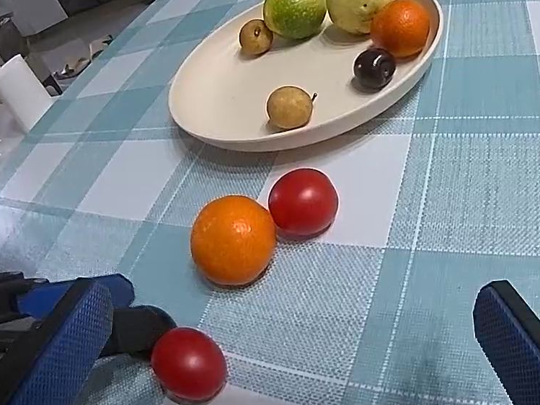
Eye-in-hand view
Seen from the wrist camera, is moving the paper roll toward the cream plate at (218, 92) a move to the right or to the left?
Answer: right
The paper roll is the goal; which way does the orange at (234, 232) move relative to the camera: farther or closer?
Answer: farther
The orange at (234, 232) won't move. To reach it, does the cream plate at (218, 92) go up or down in the image?
Answer: down
